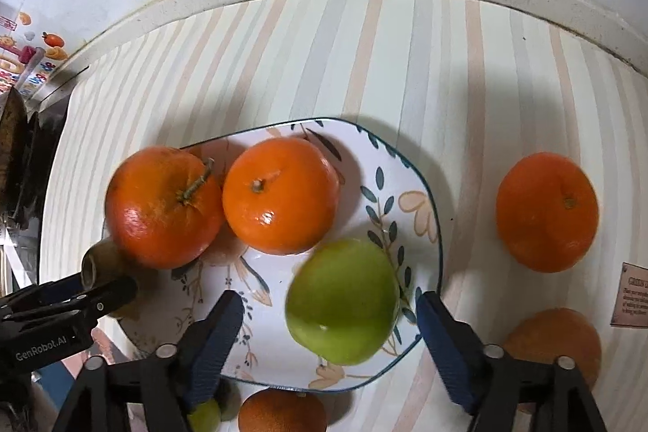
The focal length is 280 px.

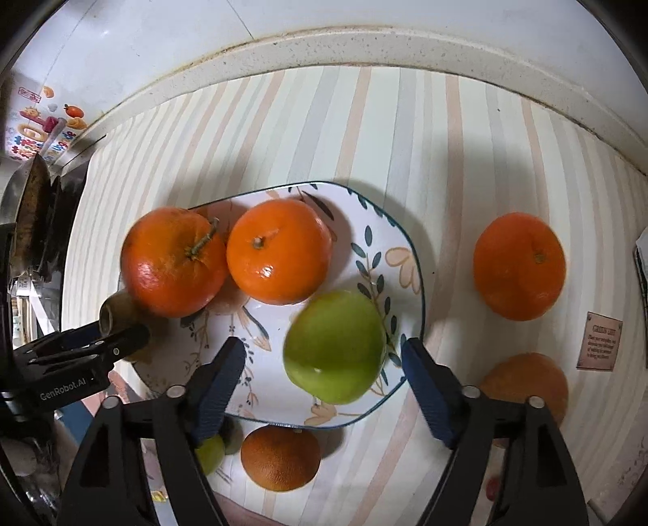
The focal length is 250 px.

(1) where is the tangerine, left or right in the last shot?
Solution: right
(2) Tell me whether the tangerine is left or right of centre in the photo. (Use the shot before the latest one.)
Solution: right
